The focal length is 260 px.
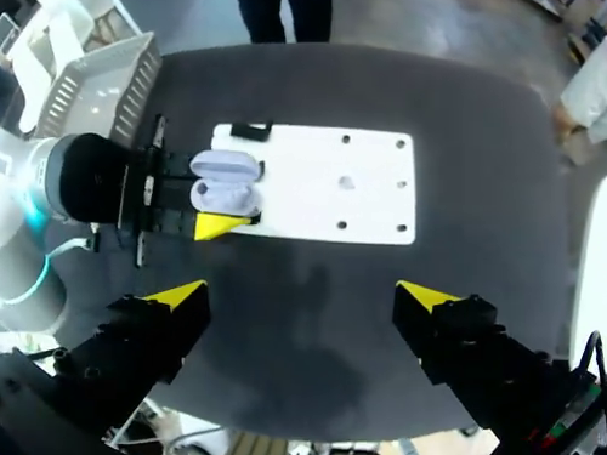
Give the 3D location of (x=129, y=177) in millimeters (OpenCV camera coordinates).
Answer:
(-146, -37, 176)

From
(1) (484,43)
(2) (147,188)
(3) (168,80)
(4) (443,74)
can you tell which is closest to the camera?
(2) (147,188)

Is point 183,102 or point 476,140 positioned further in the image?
point 183,102

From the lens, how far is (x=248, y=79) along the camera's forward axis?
1.212 feet

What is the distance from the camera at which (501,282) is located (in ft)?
0.993

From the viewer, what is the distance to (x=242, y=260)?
1.117ft

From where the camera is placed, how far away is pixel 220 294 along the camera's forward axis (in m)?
0.337

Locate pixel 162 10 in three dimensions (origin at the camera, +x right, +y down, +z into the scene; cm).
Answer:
(-101.9, -145.1, 108.3)

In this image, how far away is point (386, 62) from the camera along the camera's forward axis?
35.7cm

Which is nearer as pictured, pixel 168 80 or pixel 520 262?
pixel 520 262

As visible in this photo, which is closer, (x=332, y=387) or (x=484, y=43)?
(x=332, y=387)

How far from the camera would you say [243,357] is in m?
0.326

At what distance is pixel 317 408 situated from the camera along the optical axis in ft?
1.018

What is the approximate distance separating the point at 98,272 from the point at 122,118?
27.4 cm

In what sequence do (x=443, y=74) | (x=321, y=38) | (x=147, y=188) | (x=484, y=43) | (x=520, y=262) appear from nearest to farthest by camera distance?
1. (x=147, y=188)
2. (x=520, y=262)
3. (x=443, y=74)
4. (x=321, y=38)
5. (x=484, y=43)

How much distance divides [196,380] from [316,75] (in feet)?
1.715

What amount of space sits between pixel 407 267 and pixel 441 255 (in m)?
0.054

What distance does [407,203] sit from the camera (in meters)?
0.326

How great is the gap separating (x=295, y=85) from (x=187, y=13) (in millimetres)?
1760

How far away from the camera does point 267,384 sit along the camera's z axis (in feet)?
1.047

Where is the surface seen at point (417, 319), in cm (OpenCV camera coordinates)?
(4.3, 3.6, 8.7)

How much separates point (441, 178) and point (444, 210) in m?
0.047

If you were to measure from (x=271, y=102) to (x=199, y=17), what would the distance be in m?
1.642
